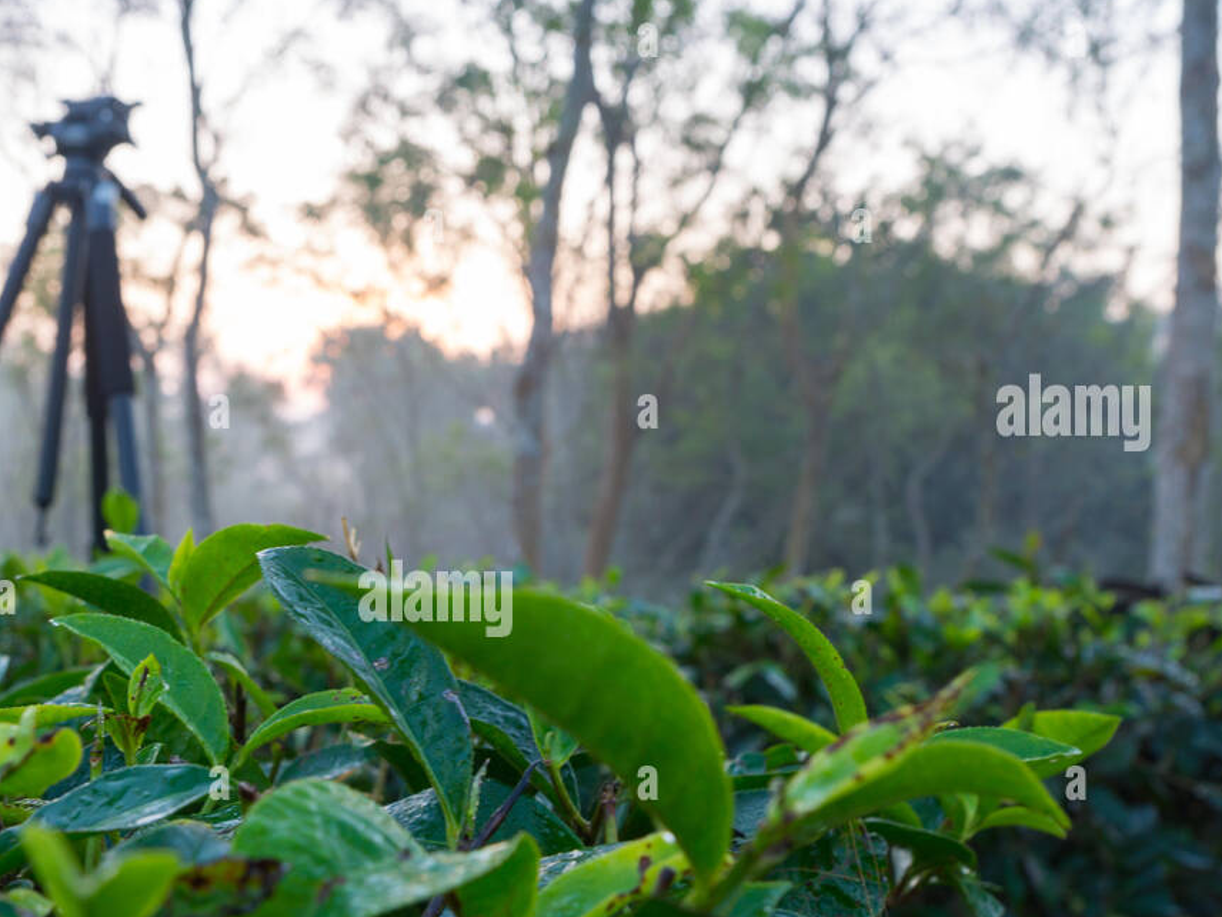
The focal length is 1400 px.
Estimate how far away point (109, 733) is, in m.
1.112
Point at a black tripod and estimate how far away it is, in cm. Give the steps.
Position in the image: (99, 323)
Edge pixels: (39, 543), (117, 100)
Size in the image = sqrt((117 - 39)^2 + (543 - 100)^2) = 450 px
Physical size: about 98.8 cm
Distance from the camera = focal length * physical size / size in the image = 1400 * 98.8 / 450 = 307.4 cm
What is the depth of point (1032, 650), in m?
3.123
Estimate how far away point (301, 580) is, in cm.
104.7
